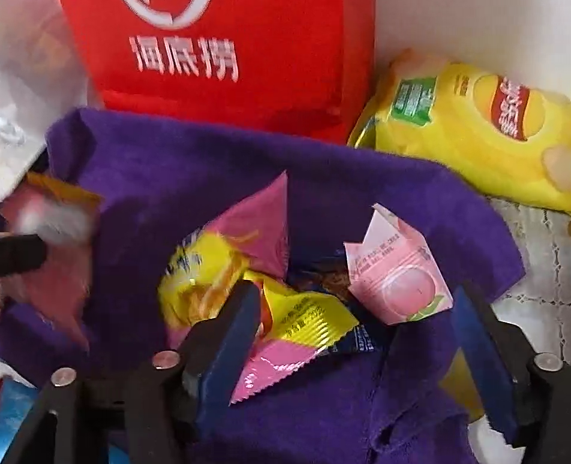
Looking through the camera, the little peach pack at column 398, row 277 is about 14.9 centimeters away.
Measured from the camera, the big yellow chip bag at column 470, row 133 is 21.4 centimeters away.
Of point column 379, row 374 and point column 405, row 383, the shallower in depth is point column 405, row 383.
